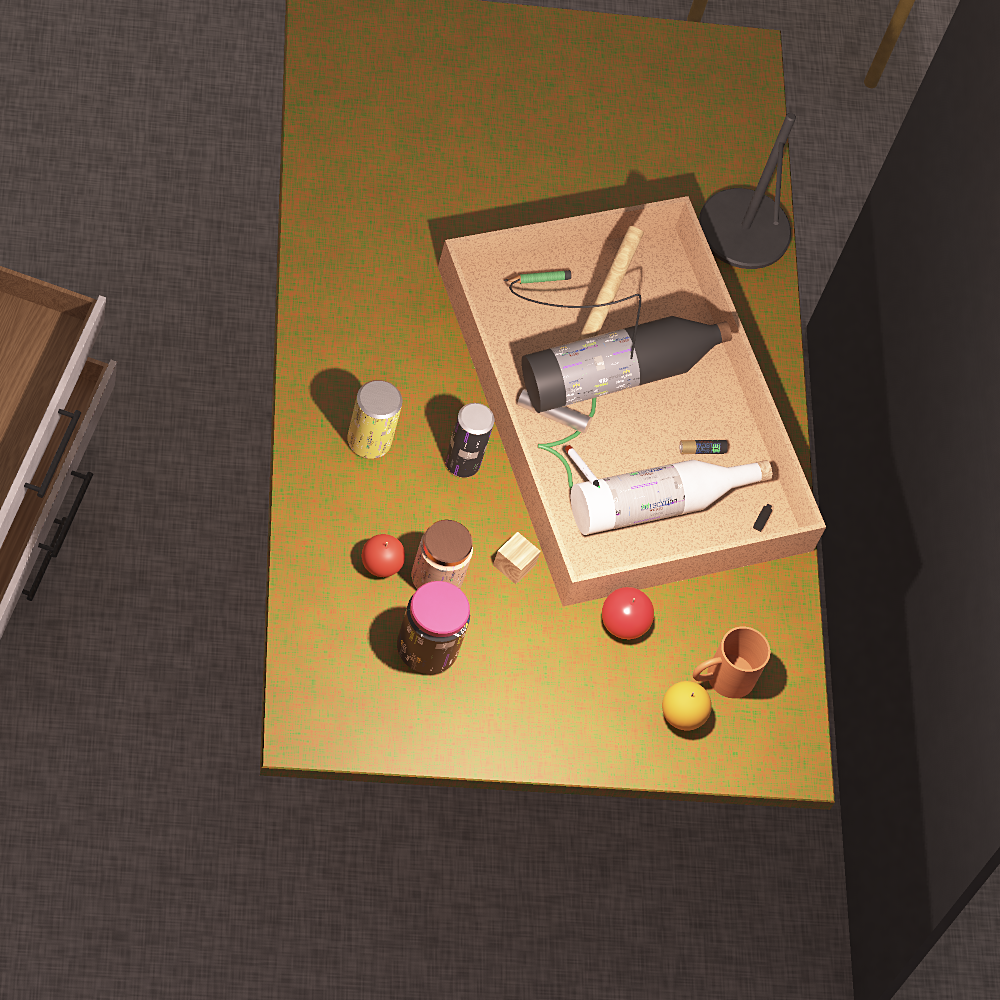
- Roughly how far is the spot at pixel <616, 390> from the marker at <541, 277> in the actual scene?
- about 0.27 meters
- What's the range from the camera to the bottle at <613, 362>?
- about 4.38 meters
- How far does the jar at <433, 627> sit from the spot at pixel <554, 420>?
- about 0.47 meters
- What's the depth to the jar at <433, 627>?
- about 4.13 meters
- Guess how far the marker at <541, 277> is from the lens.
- about 4.58 meters
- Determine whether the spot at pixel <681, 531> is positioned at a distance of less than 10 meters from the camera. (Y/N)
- Y
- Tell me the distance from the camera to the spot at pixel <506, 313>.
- about 4.55 meters
